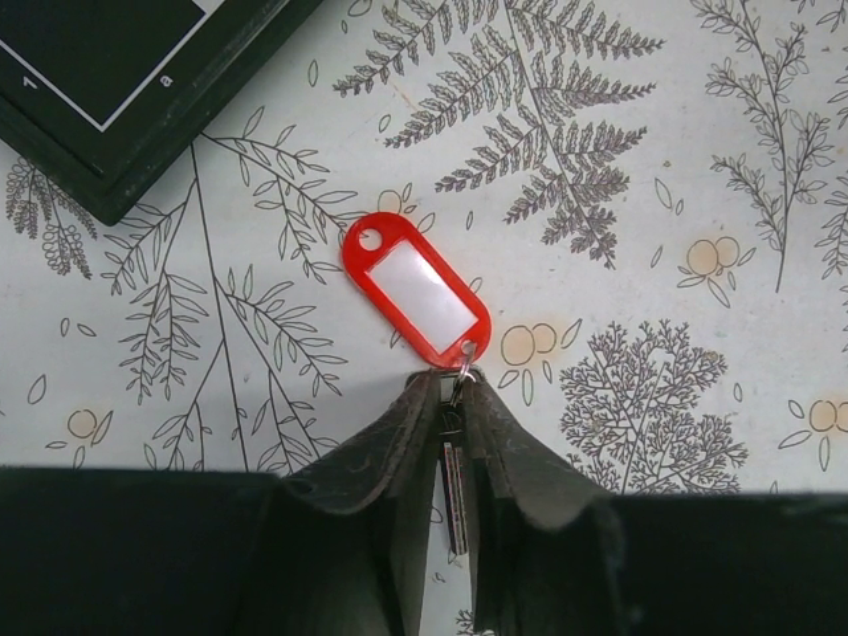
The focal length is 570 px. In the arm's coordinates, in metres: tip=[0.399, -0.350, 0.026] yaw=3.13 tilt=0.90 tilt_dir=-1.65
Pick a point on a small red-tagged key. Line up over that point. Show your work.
Small red-tagged key: pixel (422, 297)
Where the gripper would land: (445, 394)
Offset right in the picture ~ -0.006 m
Offset up in the picture ~ 0.026 m
Picture right, in the arm's axes = (cos(yaw), sin(yaw)) = (cos(3.13), sin(3.13)) = (-1.000, 0.012)
Picture up, in the arm's axes = (-sin(yaw), cos(yaw)) = (-0.012, -1.000)
Move = offset right * picture right + offset up * picture up = -0.006 * (-1.000, 0.012) + 0.026 * (-0.012, -1.000) = (0.006, -0.026) m
New position = tip + move = (0.399, -0.350) + (0.006, -0.026) = (0.405, -0.376) m
Distance to move = sqrt(0.006**2 + (-0.026)**2) = 0.027 m
Lined up already (within 0.02 m)? 0.027 >= 0.02, so no
